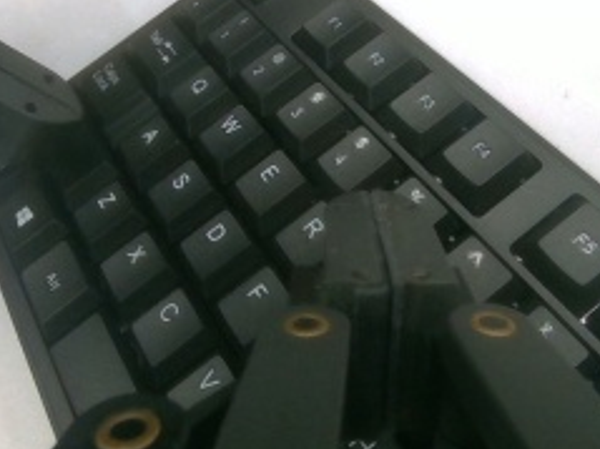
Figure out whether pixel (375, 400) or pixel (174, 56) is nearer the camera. pixel (375, 400)
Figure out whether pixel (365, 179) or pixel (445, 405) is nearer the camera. pixel (445, 405)
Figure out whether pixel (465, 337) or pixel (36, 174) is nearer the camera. pixel (465, 337)
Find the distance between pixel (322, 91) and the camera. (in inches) 5.4
